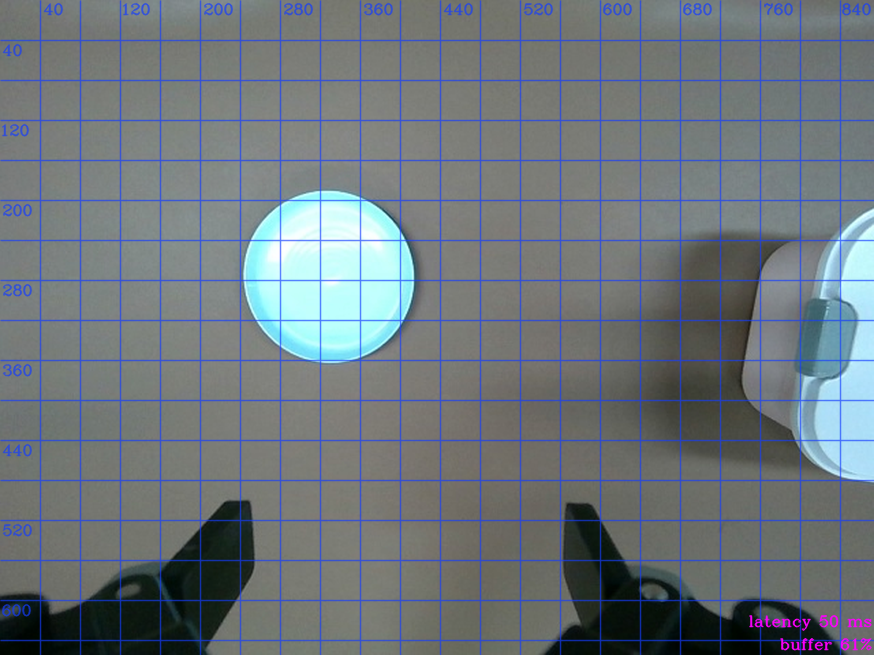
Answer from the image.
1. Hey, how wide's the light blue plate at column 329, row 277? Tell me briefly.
Best guess: 189 mm.
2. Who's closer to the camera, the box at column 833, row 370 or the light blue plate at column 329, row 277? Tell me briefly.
The closer one is the box.
